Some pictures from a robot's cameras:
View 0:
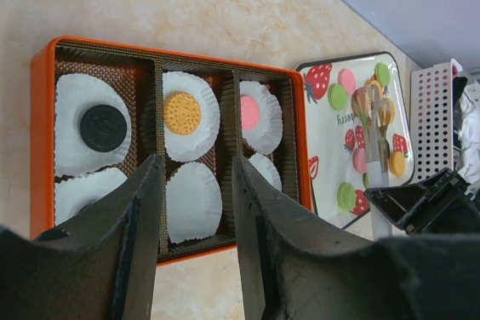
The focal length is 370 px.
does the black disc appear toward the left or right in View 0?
Left

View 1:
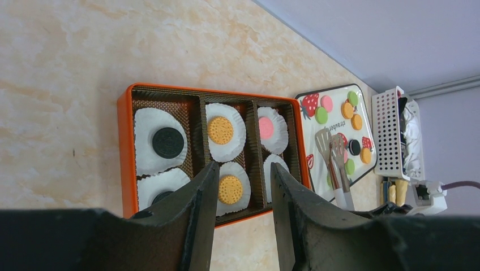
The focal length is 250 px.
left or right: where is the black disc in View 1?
Left

